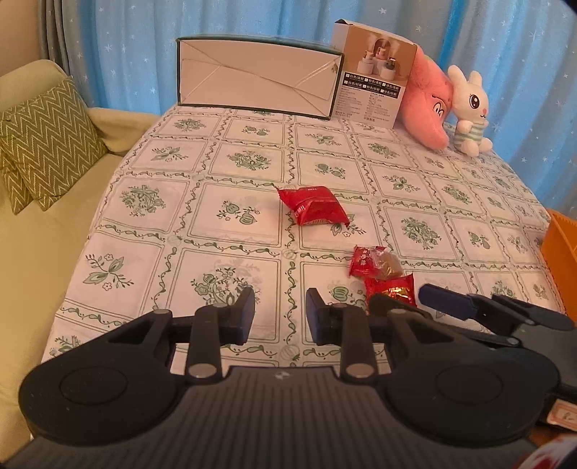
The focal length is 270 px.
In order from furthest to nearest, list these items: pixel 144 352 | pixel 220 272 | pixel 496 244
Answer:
pixel 496 244 > pixel 220 272 > pixel 144 352

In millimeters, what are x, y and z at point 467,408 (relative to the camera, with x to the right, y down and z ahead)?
(41, 40, 39)

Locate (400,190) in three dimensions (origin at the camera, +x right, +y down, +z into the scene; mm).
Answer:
(155, -49, 325)

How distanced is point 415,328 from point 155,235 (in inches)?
8.61

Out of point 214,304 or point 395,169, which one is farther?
point 395,169

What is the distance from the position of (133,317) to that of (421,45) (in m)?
0.773

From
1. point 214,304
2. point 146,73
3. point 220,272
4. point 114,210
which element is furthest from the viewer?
point 146,73

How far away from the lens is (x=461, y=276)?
0.241 metres

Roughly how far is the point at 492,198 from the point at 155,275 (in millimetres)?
507

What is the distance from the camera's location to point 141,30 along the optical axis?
677 mm

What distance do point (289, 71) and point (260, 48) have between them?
0.204 feet

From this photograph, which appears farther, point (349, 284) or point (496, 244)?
point (496, 244)

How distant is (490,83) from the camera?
517mm

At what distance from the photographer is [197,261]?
21.6cm

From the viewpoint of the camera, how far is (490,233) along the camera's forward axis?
29.9 cm

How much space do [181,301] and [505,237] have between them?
42.7 centimetres

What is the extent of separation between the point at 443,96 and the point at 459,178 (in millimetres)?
191

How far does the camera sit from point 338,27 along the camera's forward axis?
40.0 cm

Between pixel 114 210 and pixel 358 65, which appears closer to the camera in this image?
pixel 114 210

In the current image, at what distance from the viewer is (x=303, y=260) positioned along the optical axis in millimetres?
233

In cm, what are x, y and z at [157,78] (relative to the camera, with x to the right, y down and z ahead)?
(-46.0, -55.6, 81.3)

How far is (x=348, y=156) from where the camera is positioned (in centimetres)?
36.6

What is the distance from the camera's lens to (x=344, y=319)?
9.1cm
